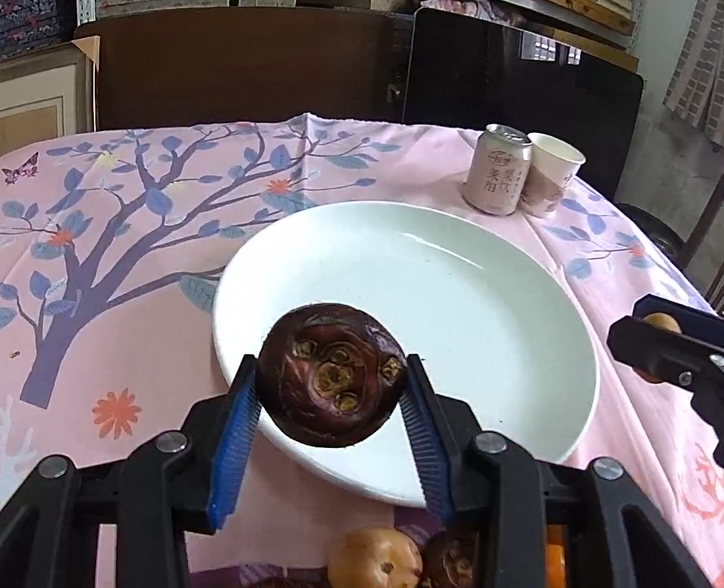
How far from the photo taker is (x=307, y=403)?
103 mm

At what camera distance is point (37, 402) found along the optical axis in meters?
0.183

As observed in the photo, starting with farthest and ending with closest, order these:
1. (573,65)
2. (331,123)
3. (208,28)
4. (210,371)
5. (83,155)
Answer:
1. (573,65)
2. (208,28)
3. (331,123)
4. (83,155)
5. (210,371)

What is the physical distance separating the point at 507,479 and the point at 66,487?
87 mm

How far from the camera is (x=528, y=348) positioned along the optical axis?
0.280 m

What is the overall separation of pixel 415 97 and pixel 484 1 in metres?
0.466

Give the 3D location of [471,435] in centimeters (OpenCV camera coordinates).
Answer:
(2.5, 3.2, 8.7)

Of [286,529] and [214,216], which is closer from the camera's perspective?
[286,529]

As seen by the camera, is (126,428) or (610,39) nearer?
(126,428)

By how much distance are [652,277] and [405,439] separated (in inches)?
13.69

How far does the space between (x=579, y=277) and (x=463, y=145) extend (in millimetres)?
299

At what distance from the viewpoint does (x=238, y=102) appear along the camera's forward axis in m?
0.973

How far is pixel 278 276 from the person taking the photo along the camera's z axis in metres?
0.280

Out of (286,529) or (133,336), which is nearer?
(286,529)

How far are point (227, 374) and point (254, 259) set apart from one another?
0.331 feet

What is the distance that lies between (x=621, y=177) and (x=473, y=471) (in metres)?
1.783

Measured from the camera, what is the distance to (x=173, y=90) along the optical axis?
896mm

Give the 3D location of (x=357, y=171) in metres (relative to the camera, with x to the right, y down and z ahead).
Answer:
(-0.004, -0.140, 0.450)

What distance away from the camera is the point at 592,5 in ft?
3.129

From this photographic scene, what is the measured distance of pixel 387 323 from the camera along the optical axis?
0.279 metres

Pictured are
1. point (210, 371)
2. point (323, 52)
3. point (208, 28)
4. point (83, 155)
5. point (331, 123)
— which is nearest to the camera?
point (210, 371)

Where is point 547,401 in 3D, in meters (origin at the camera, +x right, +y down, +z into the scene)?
(0.121, 0.071, 0.238)

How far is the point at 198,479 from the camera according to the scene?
7.1 cm
